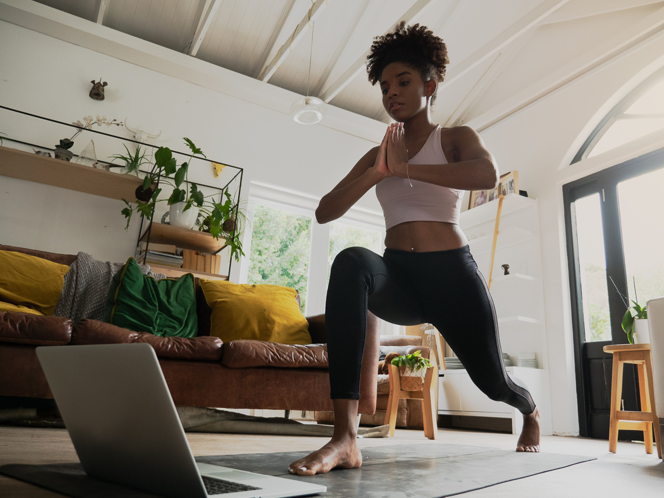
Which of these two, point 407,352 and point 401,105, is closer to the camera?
point 401,105

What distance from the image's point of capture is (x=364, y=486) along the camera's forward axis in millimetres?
888

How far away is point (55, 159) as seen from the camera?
3601mm

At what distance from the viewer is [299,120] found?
12.3 ft

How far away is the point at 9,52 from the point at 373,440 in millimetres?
3993

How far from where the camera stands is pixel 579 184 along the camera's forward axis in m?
4.06

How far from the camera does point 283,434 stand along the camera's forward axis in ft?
7.86

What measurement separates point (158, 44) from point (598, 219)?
407 centimetres

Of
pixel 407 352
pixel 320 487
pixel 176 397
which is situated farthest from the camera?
pixel 407 352

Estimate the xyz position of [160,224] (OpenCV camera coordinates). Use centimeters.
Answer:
(-129, -18, 378)

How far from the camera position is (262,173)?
188 inches

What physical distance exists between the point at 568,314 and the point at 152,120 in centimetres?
385

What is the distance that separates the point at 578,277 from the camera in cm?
395

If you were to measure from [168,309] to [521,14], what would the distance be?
3853mm

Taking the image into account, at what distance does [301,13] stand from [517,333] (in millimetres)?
3320

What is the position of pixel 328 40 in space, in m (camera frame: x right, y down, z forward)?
(-0.03, -1.93, 4.60)

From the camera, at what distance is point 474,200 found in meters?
4.85

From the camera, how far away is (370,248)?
555 centimetres

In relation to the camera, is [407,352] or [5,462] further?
[407,352]

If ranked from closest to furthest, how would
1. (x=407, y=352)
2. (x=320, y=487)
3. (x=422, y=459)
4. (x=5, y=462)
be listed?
(x=320, y=487) → (x=5, y=462) → (x=422, y=459) → (x=407, y=352)

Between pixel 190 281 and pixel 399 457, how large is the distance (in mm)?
1935

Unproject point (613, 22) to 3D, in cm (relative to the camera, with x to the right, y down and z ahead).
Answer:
(230, -185, 399)

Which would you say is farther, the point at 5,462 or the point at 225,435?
the point at 225,435
